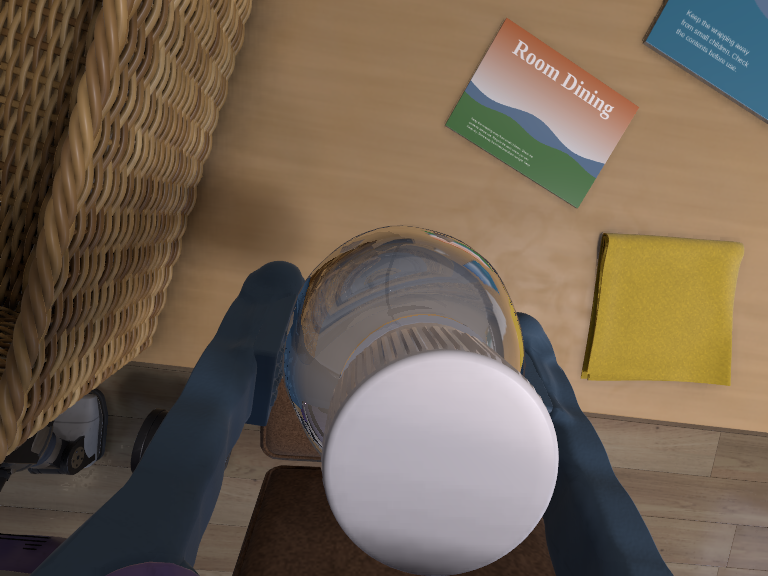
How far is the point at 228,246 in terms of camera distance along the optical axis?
395 mm

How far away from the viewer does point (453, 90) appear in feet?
1.284

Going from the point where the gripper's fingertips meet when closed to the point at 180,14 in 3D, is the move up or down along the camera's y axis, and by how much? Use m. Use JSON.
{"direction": "up", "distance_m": 0.166}

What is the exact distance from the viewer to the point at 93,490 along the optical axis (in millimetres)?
1184

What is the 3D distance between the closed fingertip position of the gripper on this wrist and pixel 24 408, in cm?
20.1

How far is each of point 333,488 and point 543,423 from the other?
0.028m

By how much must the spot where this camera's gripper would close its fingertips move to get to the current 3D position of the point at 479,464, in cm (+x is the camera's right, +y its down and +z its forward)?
(0.9, 0.9, -7.9)

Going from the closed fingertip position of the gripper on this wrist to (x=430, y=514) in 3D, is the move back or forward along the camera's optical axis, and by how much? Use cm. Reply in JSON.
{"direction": "back", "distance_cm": 7.9}

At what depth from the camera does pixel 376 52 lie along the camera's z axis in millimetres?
383

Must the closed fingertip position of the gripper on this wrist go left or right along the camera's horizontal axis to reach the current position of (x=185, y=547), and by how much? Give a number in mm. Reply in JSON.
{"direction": "left", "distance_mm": 30}

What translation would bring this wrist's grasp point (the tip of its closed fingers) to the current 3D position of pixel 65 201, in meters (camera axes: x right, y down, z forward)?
(-0.144, -0.052, 0.061)

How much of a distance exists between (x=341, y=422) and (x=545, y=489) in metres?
0.028

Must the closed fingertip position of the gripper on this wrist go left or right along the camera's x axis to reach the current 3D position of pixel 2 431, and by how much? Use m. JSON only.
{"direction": "left", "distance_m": 0.181}

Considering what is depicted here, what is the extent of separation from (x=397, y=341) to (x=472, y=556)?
2.9 cm

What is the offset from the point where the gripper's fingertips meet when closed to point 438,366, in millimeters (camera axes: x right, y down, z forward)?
(3, -4, -81)

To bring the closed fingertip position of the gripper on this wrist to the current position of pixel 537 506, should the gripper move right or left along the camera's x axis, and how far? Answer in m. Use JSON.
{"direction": "right", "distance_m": 0.017}

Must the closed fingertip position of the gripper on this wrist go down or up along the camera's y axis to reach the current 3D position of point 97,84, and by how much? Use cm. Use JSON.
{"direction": "up", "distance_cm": 10.1}

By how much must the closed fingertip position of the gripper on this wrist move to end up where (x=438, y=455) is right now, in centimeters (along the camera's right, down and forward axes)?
(0.4, 0.8, -8.0)

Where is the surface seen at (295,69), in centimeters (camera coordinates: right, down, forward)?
(-7.6, -18.8, 38.0)

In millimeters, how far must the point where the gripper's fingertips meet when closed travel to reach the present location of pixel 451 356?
81
